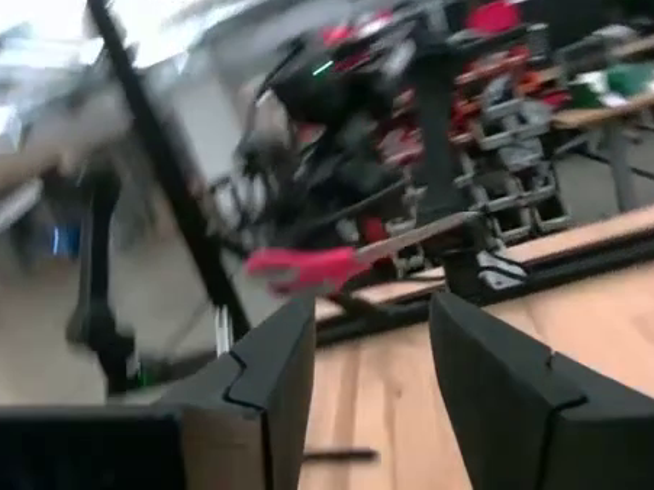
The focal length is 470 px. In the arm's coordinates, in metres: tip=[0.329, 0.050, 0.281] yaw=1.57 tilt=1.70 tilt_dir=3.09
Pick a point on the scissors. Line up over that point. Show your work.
Scissors: pixel (299, 271)
Where the gripper would land: below the image
Error right in the image: about -0.058 m
Error up in the image: about 0.273 m
Image right, in the arm's axes = (cos(yaw), sin(yaw)) = (cos(1.57), sin(1.57)) = (0.001, 1.000)
Image up, in the arm's axes = (-sin(yaw), cos(yaw)) = (-1.000, 0.001)
Move = error right * image right + error up * image up = -0.058 * (0.001, 1.000) + 0.273 * (-1.000, 0.001) = (-0.273, -0.058) m
New position = tip + move = (0.329, 0.050) + (-0.273, -0.058) = (0.056, -0.008) m
Length of the move = sqrt((-0.273)^2 + (-0.058)^2) = 0.279 m
Lined up before the move (within 0.02 m)? 0.279 >= 0.02, so no
